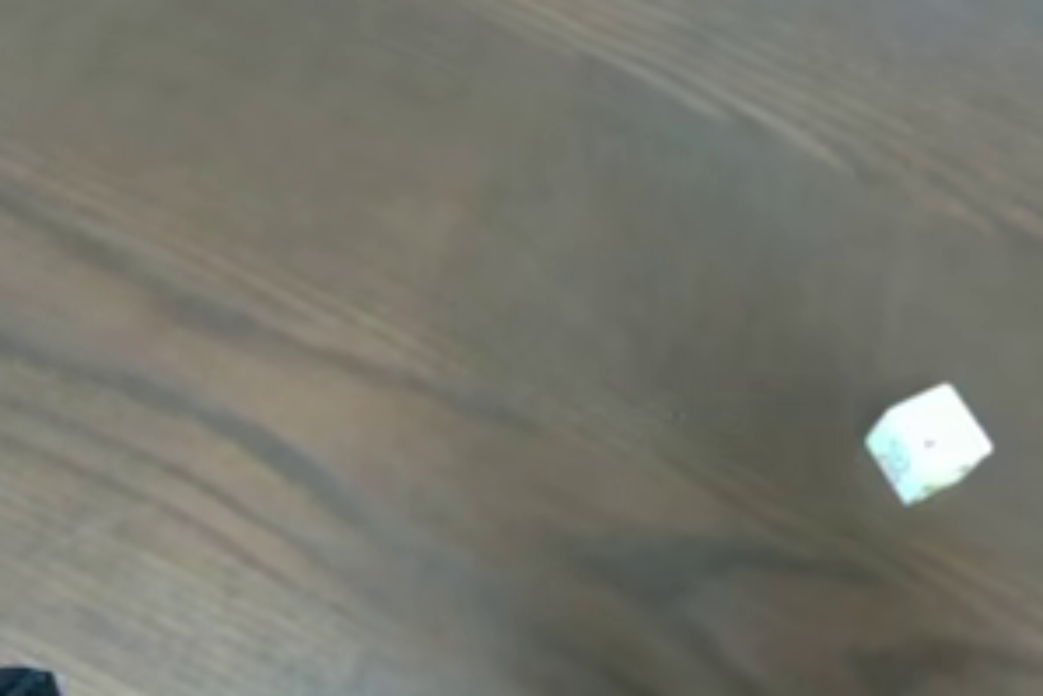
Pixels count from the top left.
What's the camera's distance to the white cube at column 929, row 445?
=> 42.4 cm
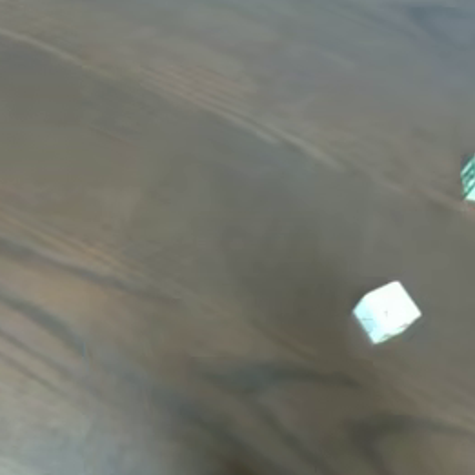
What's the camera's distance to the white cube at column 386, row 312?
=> 42.3 cm
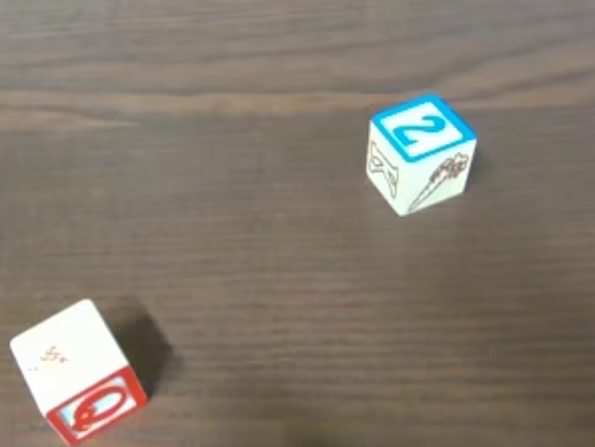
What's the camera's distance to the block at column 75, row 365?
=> 20.6 cm
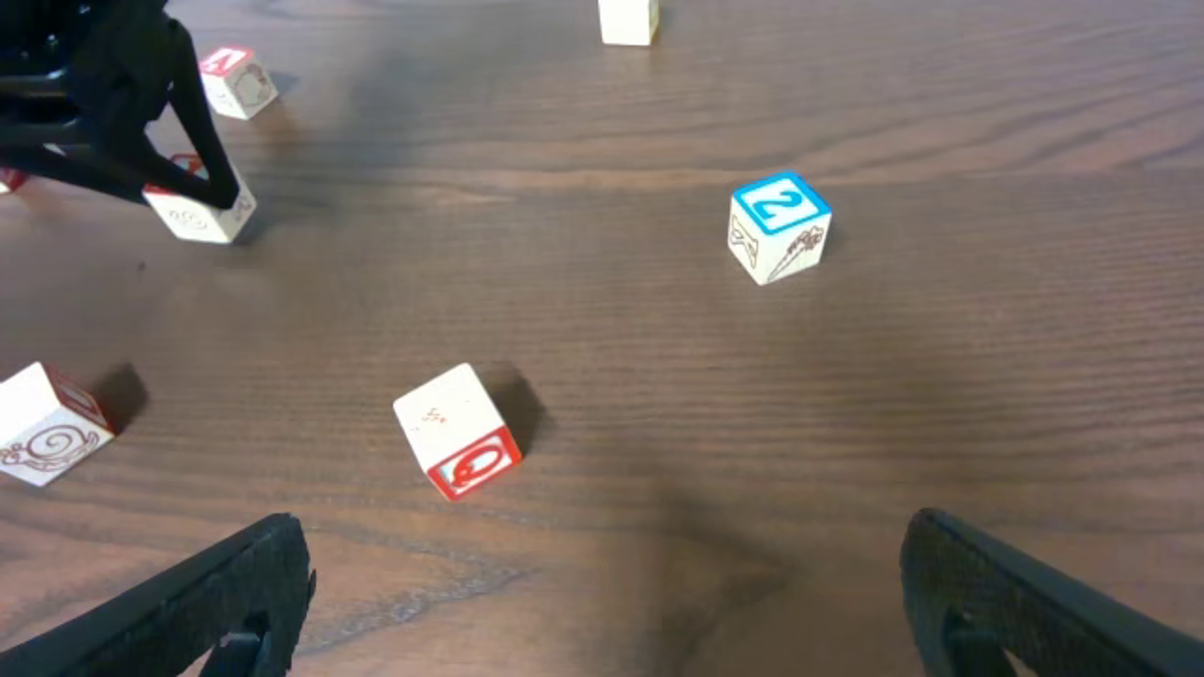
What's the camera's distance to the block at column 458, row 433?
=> 20.4 cm
